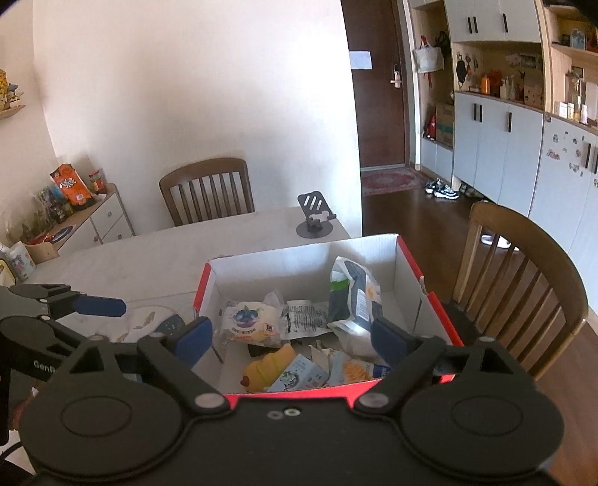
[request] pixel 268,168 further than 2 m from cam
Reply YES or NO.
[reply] NO
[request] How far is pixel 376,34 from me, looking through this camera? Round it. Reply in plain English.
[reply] From where the picture was taken, pixel 376,34 is about 2.1 m away.
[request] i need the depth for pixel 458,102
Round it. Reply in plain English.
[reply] The camera sees pixel 458,102 at a depth of 1.8 m.
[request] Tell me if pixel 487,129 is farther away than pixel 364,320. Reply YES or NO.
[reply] YES
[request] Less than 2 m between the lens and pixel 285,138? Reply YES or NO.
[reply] YES
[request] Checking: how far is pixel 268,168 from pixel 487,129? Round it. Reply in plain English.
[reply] Pixel 268,168 and pixel 487,129 are 1.7 m apart.
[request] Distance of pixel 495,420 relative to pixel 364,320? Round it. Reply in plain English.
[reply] The real-world distance between pixel 364,320 and pixel 495,420 is approximately 0.2 m.
